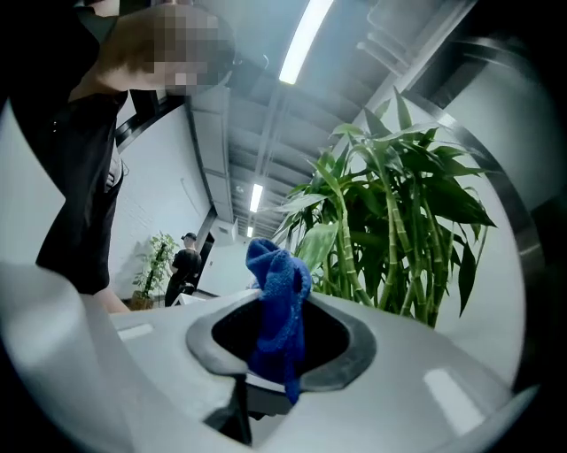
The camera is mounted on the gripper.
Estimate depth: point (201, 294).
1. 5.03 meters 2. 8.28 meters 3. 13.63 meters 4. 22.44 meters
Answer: 1
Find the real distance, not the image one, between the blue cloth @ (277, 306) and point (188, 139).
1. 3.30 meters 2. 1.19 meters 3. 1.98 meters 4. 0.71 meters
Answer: 1
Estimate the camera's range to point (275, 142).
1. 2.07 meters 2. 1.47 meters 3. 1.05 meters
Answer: 1
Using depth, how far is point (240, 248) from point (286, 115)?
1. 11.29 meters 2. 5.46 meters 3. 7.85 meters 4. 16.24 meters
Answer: 2
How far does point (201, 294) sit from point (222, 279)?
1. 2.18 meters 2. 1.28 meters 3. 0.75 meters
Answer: 2
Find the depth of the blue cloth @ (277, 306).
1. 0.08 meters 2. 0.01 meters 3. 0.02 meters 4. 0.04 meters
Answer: 1
